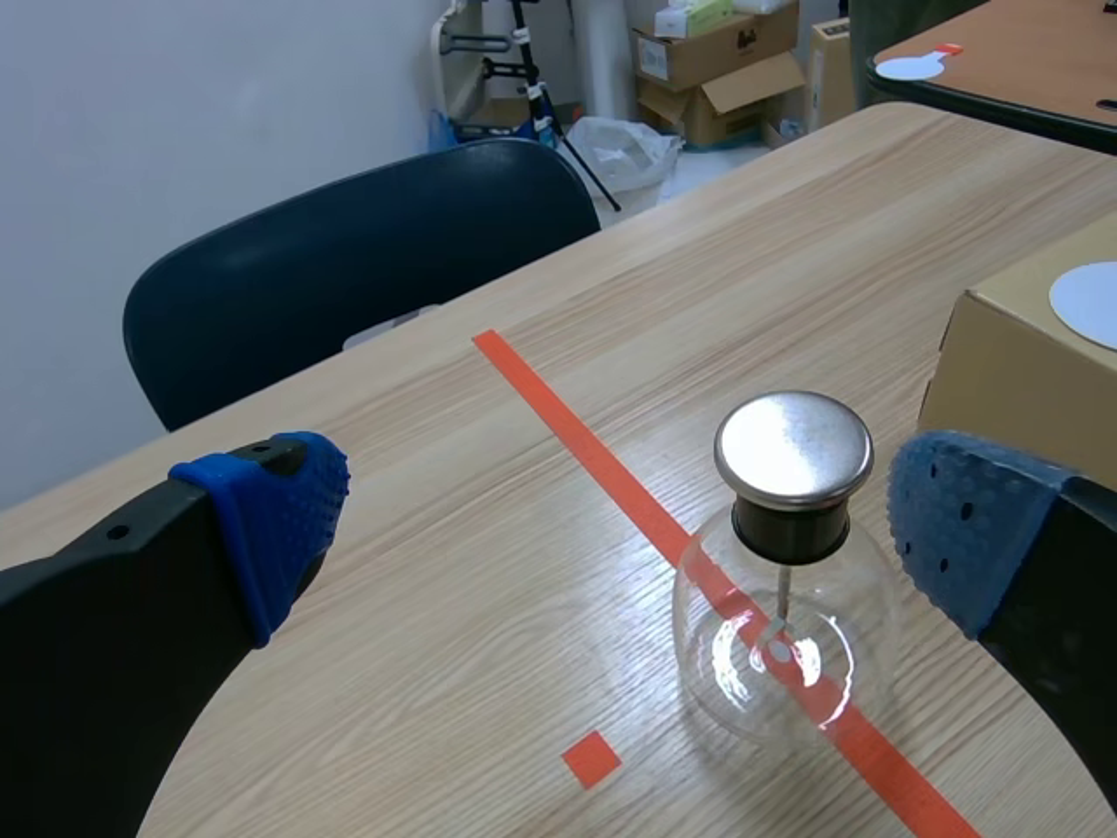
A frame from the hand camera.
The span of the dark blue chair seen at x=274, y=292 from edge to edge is 13.0 cm.
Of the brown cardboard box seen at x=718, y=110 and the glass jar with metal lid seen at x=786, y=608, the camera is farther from the brown cardboard box.
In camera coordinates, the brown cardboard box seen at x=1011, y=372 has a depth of 32.6 cm.
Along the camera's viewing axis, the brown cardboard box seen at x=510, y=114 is 211.4 cm out.
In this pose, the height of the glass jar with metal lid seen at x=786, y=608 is 15.4 cm.
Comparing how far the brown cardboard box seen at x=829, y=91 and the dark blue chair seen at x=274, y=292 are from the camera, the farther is the brown cardboard box.
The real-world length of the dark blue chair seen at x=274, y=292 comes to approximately 41.3 cm.
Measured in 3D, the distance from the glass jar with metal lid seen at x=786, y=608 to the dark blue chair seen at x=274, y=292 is 50.4 cm.
